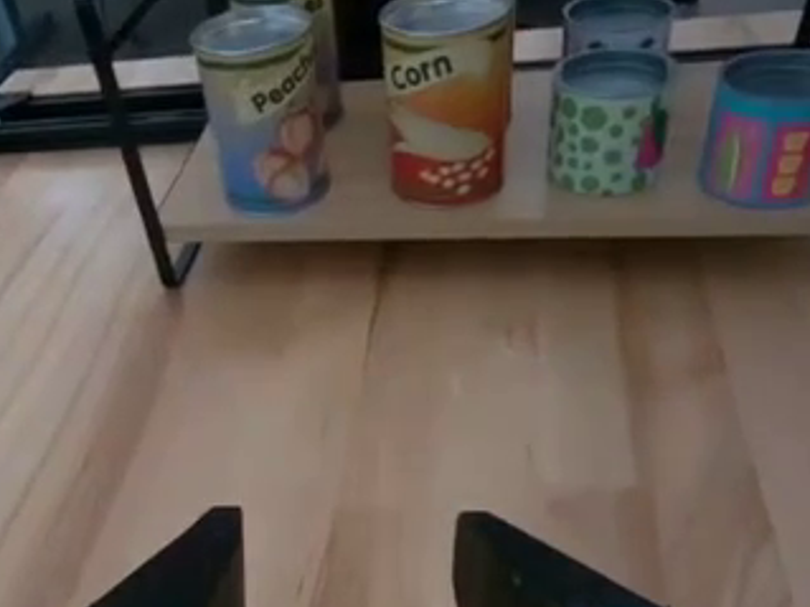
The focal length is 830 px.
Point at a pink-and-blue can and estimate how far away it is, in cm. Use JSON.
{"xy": [785, 125], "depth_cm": 40.1}
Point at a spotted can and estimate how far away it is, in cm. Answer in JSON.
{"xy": [608, 123], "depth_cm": 43.6}
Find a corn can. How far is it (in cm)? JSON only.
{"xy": [450, 95], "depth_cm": 43.1}
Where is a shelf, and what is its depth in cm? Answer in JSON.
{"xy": [514, 204], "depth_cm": 47.2}
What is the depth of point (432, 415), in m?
0.427
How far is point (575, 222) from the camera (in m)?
0.455
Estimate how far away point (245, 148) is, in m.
0.474
